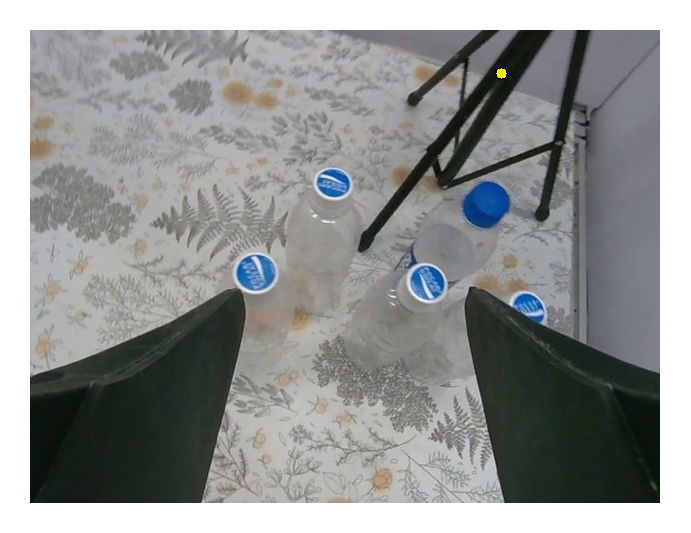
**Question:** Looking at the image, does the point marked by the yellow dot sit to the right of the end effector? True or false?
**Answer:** true

